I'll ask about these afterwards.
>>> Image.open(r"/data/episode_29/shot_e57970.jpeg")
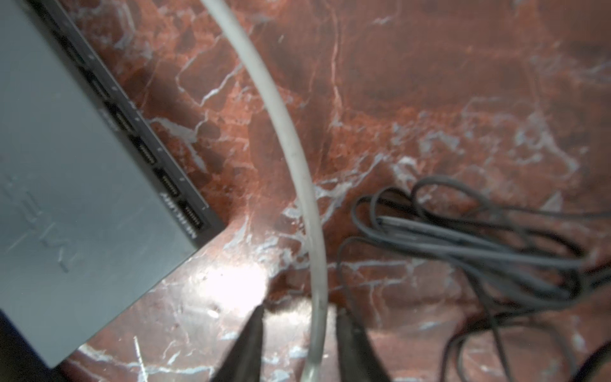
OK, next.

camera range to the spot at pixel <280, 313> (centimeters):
10.2
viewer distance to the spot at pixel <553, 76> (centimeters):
6.8
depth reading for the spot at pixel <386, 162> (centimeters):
8.1
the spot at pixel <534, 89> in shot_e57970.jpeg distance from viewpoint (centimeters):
7.0
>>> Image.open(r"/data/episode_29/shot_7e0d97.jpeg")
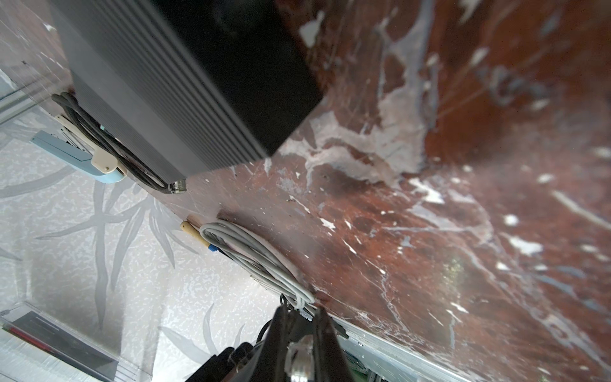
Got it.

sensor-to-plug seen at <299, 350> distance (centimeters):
9.5
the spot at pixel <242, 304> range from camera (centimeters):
72.3
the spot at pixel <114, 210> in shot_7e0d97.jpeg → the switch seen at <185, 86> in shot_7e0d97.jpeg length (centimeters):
71.9
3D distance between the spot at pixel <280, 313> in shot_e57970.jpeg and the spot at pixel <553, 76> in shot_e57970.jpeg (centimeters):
12.9
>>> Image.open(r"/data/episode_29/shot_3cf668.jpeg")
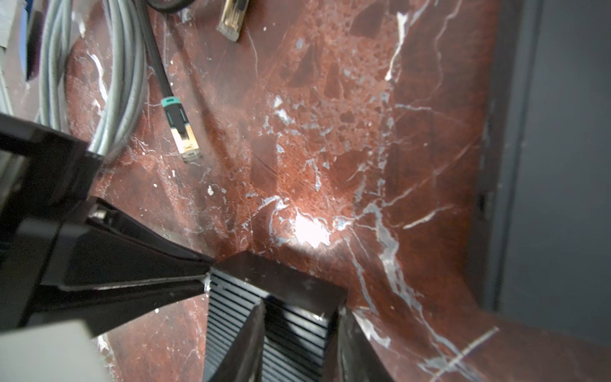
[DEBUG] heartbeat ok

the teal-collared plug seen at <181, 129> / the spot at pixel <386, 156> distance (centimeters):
11.9
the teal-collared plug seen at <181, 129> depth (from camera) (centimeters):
13.3
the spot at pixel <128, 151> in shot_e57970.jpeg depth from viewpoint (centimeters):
7.3
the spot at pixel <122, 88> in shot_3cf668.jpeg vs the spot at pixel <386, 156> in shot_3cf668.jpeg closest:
spot at pixel <386, 156> in shot_3cf668.jpeg
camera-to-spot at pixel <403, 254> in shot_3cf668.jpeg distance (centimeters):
9.6
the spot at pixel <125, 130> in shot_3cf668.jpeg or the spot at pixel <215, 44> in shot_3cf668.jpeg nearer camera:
spot at pixel <215, 44> in shot_3cf668.jpeg
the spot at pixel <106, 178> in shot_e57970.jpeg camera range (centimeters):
7.5
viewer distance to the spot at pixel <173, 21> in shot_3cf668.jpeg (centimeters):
16.5
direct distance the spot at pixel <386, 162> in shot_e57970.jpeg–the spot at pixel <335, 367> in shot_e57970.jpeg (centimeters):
9.2
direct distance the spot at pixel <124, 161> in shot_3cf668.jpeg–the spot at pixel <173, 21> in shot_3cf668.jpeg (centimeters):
12.1
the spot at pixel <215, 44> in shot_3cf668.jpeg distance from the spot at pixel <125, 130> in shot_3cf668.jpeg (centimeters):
11.3
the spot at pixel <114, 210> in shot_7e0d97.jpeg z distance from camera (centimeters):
58.9
